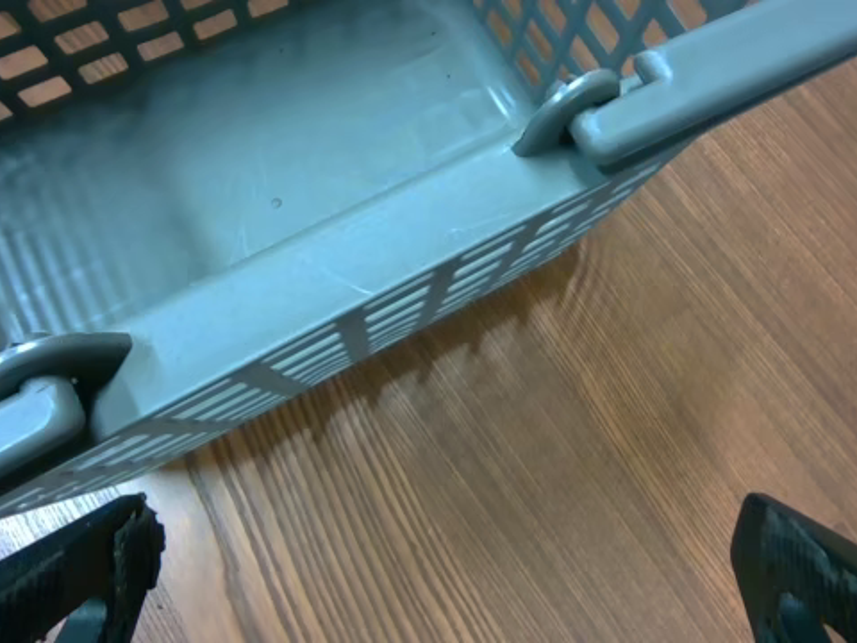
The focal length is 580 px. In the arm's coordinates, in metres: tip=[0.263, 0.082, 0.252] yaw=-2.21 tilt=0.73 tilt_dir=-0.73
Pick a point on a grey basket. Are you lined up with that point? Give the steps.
Grey basket: pixel (208, 188)
Going straight down, the gripper lands at: (406, 494)
Gap right in the picture ~ -0.130 m
Gap up in the picture ~ 0.185 m
Picture right, in the arm's axes = (cos(yaw), sin(yaw)) = (cos(-2.21), sin(-2.21)) = (-0.597, -0.803)
Picture up, in the arm's axes = (-sin(yaw), cos(yaw)) = (0.803, -0.597)
Move = gap right * picture right + gap up * picture up = -0.130 * (-0.597, -0.803) + 0.185 * (0.803, -0.597) = (0.226, -0.006) m
Goal = tip + move = (0.263, 0.082) + (0.226, -0.006) = (0.489, 0.076) m
Length of the move = sqrt(0.226**2 + (-0.006)**2) = 0.226 m
Lined up (within 0.02 m)? 0.226 >= 0.02, so no
